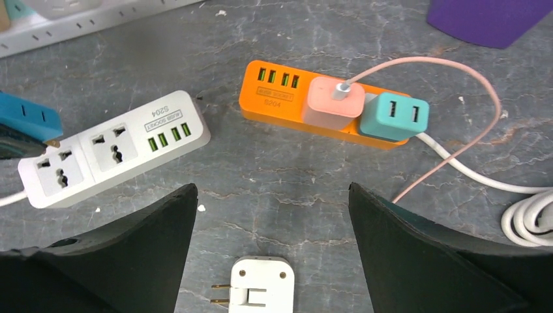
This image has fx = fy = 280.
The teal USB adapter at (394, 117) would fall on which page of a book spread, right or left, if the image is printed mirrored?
left
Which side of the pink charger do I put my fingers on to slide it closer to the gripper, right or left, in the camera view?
right
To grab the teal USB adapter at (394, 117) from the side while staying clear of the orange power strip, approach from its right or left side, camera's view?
right
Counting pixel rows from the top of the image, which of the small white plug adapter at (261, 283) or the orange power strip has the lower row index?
the orange power strip
